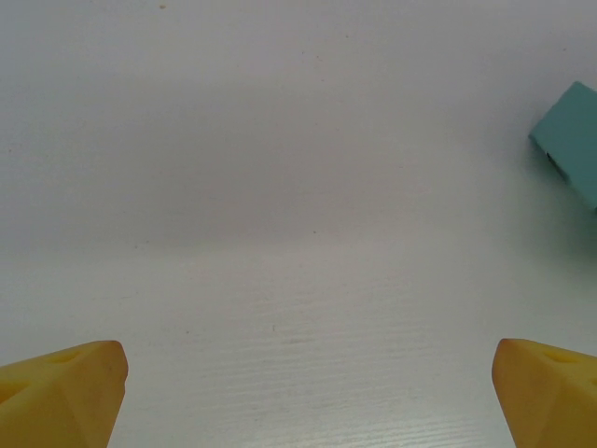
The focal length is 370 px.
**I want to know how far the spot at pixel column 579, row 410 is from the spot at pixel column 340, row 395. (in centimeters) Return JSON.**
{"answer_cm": 15.7}

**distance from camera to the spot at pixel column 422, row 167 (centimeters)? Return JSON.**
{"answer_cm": 24.1}

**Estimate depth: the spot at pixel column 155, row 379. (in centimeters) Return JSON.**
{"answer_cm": 18.9}

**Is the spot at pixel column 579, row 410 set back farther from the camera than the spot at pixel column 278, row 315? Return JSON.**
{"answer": false}

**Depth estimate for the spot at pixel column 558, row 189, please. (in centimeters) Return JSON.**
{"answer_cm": 26.2}

